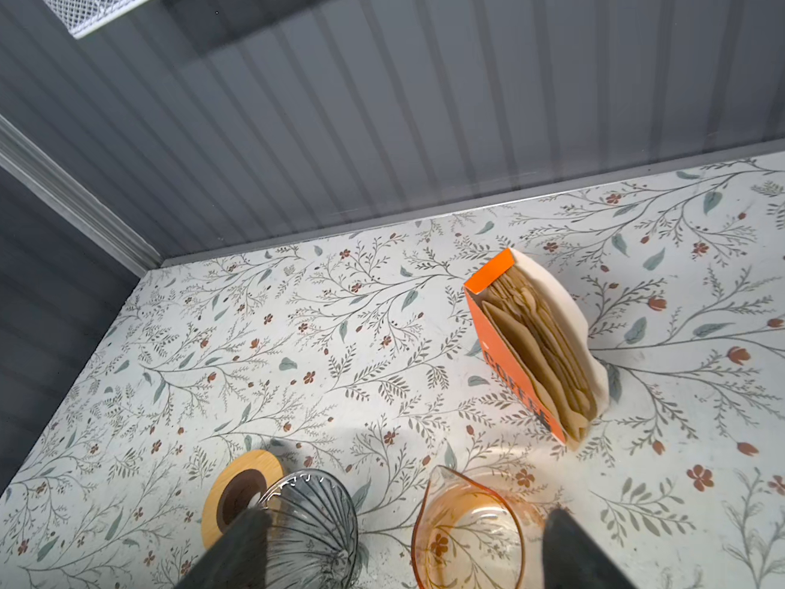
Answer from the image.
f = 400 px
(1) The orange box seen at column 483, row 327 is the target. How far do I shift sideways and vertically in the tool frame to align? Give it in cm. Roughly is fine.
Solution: Move the gripper 7cm to the right and 9cm down.
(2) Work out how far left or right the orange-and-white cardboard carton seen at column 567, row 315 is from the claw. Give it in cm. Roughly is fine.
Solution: Should be 14cm to the right.
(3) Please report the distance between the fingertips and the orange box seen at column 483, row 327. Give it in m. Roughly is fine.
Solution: Looks like 0.27m.
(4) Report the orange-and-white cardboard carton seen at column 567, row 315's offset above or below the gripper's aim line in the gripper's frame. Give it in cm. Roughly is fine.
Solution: Move 7cm down.
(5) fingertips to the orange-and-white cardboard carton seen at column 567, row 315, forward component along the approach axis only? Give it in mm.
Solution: 229mm more.
